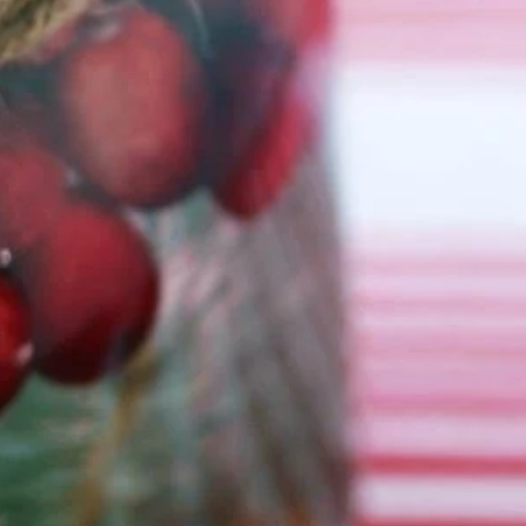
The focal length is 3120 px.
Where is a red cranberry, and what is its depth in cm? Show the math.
Location: (135, 111)
Opposite edges: (123, 11), (148, 206)
Apparent size = sqrt((148 - 123)**2 + (206 - 11)**2) = 197 px
Real size ~ 1.8 cm
Distance from the camera = focal length * real size / apparent size = 3120 * 1.8 / 197 = 28.5 cm
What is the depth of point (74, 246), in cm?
28.8
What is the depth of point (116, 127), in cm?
28.8
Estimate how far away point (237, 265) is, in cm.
31.3
